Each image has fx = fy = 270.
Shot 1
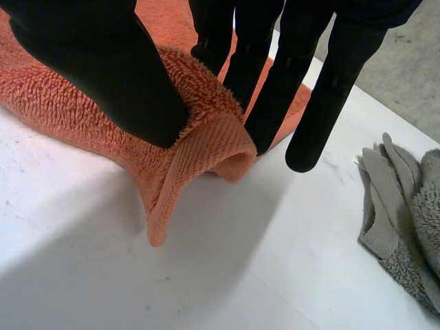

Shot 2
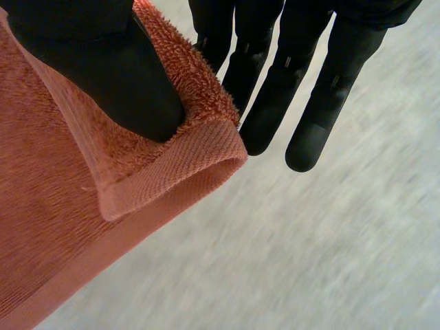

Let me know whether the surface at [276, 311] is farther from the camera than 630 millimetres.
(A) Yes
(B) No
(B)

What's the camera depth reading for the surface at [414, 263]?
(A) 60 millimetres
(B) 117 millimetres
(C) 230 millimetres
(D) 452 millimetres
(D)

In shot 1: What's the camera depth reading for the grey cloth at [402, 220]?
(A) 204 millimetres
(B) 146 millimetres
(A)

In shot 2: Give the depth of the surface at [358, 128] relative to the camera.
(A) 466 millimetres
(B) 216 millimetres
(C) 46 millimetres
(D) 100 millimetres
(A)

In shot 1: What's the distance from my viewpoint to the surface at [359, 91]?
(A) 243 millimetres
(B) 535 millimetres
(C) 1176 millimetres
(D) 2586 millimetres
(B)

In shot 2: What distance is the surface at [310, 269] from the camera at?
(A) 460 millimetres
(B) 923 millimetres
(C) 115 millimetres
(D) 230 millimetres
(A)

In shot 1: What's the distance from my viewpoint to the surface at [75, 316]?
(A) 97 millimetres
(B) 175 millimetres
(A)

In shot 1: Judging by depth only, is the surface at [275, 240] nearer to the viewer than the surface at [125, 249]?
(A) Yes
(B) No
(B)

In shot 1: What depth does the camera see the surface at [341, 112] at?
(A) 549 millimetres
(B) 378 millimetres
(B)

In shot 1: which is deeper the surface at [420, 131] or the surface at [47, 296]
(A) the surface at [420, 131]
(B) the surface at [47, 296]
(A)

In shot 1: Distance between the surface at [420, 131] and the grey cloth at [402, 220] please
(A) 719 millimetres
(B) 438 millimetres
(B)

